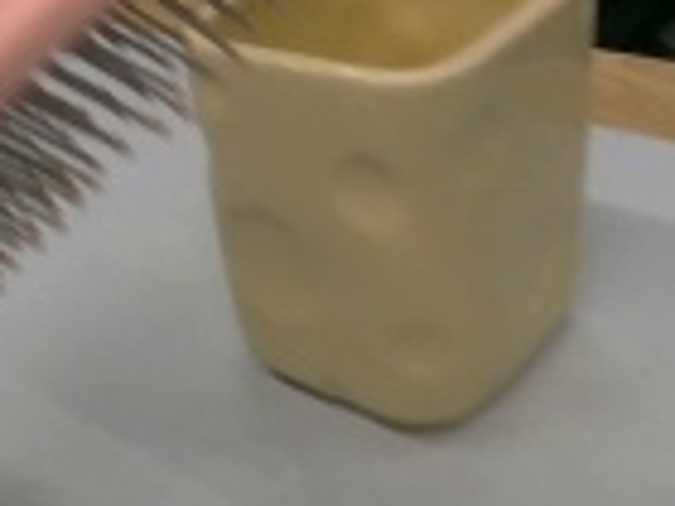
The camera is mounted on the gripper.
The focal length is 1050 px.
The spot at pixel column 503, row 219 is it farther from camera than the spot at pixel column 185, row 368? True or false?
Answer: False.
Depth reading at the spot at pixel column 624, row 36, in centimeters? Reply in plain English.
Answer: 175.8 centimetres, roughly.
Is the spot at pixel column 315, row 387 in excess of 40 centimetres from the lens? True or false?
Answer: False.
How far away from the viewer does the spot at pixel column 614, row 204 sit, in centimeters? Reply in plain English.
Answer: Roughly 38.2 centimetres from the viewpoint.
